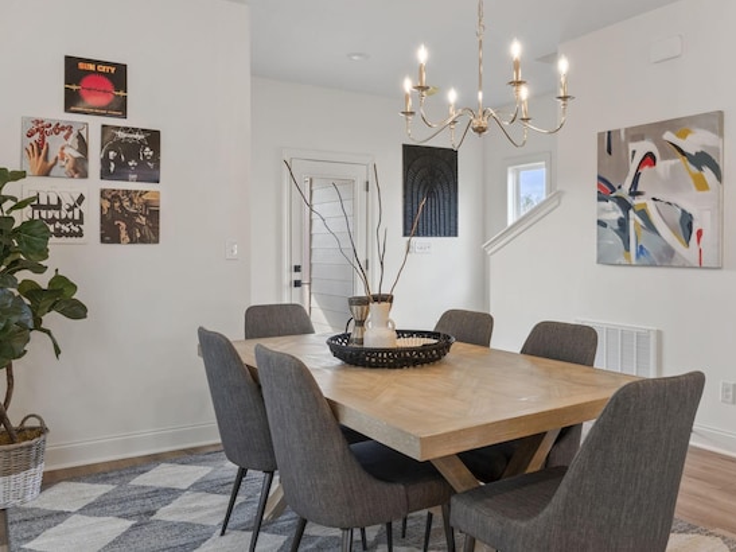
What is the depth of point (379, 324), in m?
2.600
